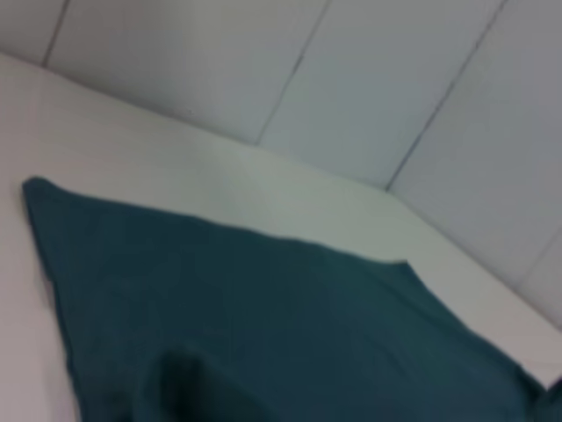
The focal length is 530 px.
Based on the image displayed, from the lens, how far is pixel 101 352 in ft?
1.103

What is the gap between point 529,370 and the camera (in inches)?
26.38

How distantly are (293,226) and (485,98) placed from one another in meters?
0.628

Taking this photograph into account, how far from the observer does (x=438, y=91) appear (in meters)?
1.187

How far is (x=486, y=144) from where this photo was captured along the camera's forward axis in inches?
43.41

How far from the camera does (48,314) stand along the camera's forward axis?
348 mm

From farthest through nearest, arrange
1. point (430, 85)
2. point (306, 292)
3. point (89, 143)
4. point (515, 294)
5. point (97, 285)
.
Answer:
point (430, 85), point (515, 294), point (89, 143), point (306, 292), point (97, 285)

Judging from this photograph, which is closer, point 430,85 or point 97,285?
point 97,285

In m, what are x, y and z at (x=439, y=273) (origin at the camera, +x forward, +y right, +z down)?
(0.861, 0.263, 0.095)

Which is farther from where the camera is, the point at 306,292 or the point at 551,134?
the point at 551,134

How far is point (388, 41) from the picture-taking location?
1.067 metres

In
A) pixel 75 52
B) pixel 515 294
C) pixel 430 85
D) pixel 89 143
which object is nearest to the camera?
pixel 89 143

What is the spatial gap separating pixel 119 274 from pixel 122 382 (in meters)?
0.118

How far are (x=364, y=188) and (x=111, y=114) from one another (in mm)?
587

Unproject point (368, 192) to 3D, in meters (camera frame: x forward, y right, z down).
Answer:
(1.166, 0.204, -0.049)

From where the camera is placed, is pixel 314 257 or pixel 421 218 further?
pixel 421 218

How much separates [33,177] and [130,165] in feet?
0.527

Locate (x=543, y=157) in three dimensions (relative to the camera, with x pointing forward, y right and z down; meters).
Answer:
(1.000, 0.498, -0.105)

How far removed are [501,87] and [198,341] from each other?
0.945 m

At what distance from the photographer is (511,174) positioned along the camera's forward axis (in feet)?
3.432

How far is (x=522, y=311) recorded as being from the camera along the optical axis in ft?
2.966

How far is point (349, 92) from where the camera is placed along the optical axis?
1086mm

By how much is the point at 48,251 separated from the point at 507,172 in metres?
0.905
